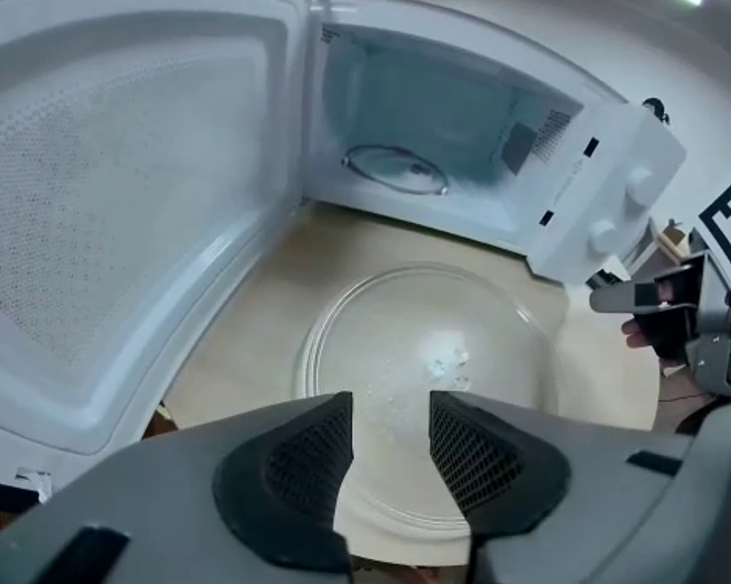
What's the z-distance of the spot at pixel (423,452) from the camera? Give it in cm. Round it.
16 centimeters
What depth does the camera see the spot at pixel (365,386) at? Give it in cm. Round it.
19 centimeters
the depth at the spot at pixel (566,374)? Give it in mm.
205 millimeters
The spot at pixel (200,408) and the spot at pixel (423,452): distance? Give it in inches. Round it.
7 inches
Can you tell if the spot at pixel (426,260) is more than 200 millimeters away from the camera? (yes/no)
yes
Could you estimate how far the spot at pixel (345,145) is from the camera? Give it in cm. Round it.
36 centimeters
